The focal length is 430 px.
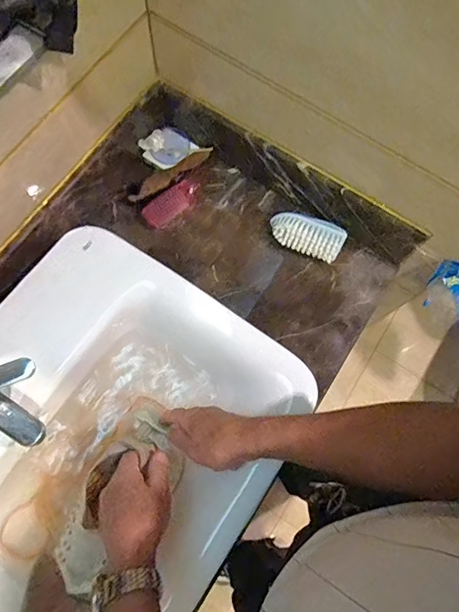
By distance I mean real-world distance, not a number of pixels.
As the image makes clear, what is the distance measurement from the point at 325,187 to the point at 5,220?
1.640 feet

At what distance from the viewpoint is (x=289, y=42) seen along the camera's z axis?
0.533 m

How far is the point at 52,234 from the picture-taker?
2.326 ft

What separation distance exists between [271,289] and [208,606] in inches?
37.53

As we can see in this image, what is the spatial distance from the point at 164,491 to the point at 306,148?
53.3 centimetres

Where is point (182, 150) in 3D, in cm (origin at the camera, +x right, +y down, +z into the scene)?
(-8.8, -29.3, 81.5)

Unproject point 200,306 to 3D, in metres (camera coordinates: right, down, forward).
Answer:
(-0.043, 0.000, 0.649)

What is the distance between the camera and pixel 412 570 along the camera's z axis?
0.864ft

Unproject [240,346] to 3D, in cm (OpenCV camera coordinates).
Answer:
(1.6, 6.0, 64.3)

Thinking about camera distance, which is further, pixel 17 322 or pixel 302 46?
pixel 17 322

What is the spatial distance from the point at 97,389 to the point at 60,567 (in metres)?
0.239

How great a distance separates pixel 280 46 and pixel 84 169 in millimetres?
357

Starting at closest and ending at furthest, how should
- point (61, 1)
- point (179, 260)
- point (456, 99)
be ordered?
point (61, 1) → point (456, 99) → point (179, 260)

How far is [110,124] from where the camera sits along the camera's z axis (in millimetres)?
720

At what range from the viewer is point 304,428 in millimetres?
463

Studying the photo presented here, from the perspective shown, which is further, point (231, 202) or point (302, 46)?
point (231, 202)

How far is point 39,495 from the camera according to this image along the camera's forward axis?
24.89 inches

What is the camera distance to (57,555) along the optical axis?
22.22 inches

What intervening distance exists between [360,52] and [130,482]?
0.566 m

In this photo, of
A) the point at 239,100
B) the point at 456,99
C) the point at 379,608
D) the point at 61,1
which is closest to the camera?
the point at 379,608

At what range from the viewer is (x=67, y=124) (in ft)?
2.053

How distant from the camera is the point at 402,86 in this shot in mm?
508
